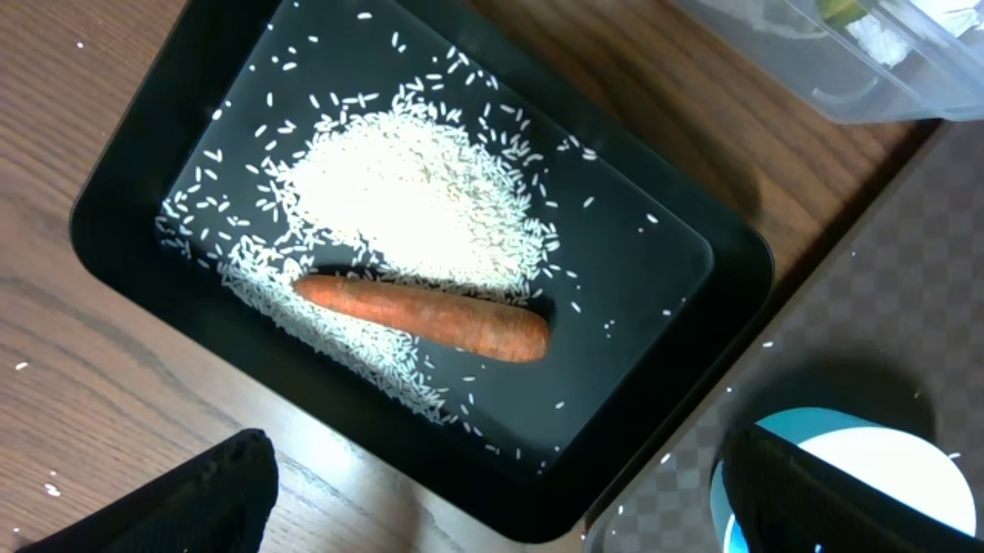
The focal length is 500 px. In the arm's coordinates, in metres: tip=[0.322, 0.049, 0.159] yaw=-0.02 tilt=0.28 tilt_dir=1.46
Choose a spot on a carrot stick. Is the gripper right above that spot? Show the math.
Carrot stick: at (497, 331)
Where the gripper would land: (485, 285)
Gap right in the image ~ 0.006 m
Gap up in the image ~ -0.019 m
Image right, in the arm's axes = (cos(yaw), sin(yaw)) = (cos(-0.02), sin(-0.02)) = (1.000, -0.020)
Image up, in the arm's axes = (-sin(yaw), cos(yaw)) = (0.020, 1.000)
Move = gap right * image right + gap up * image up = 0.006 * (1.000, -0.020) + (-0.019) * (0.020, 1.000) = (0.006, -0.019) m
New position = tip + move = (0.322, 0.049) + (0.006, -0.019) = (0.328, 0.030) m
Distance to move = sqrt(0.006**2 + (-0.019)**2) = 0.01992 m
Lined up (within 0.02 m)? 0.01992 < 0.02, so yes
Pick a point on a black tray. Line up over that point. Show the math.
Black tray: at (626, 378)
Where the gripper would land: (485, 285)
Gap right in the image ~ 0.077 m
Gap up in the image ~ -0.050 m
Image right, in the arm's axes = (cos(yaw), sin(yaw)) = (cos(-0.02), sin(-0.02)) = (1.000, -0.020)
Image up, in the arm's axes = (-sin(yaw), cos(yaw)) = (0.020, 1.000)
Move = gap right * image right + gap up * image up = 0.077 * (1.000, -0.020) + (-0.050) * (0.020, 1.000) = (0.076, -0.052) m
New position = tip + move = (0.322, 0.049) + (0.076, -0.052) = (0.398, -0.003) m
Distance to move = sqrt(0.076**2 + (-0.052)**2) = 0.092 m
Lined up before the move (within 0.02 m)? 0.092 >= 0.02, so no
